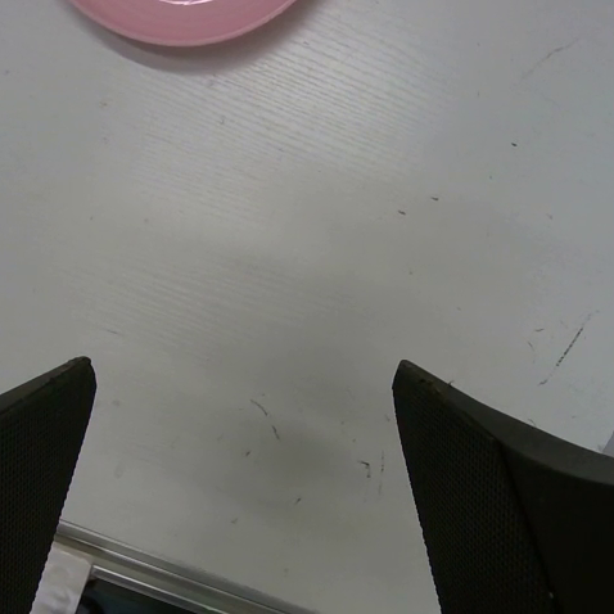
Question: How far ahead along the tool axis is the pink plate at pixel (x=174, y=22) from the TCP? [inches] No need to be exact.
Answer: 10 inches.

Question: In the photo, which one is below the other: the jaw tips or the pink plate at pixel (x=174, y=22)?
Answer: The jaw tips.

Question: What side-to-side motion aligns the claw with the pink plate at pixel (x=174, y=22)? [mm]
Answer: Left by 50 millimetres.

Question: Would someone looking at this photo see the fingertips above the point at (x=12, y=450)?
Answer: Yes.

